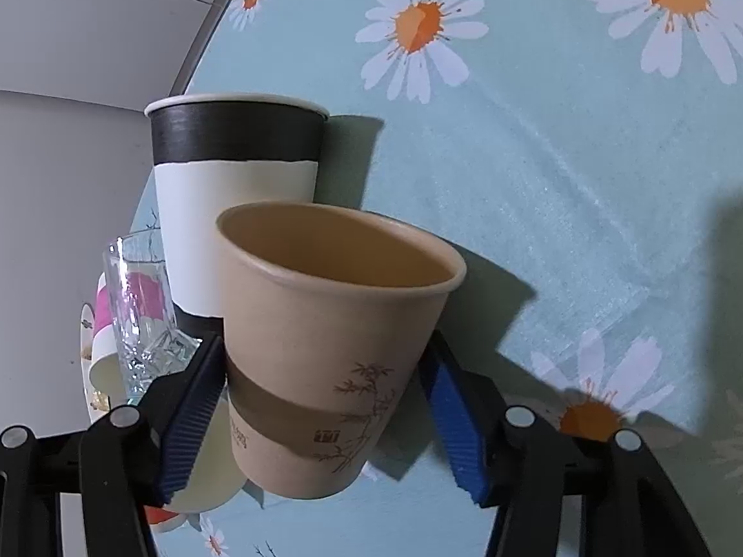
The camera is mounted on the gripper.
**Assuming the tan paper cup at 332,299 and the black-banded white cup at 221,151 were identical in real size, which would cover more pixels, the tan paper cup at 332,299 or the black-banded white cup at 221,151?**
the tan paper cup

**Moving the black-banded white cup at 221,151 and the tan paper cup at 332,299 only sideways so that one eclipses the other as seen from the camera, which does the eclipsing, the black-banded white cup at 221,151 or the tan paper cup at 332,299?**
the tan paper cup

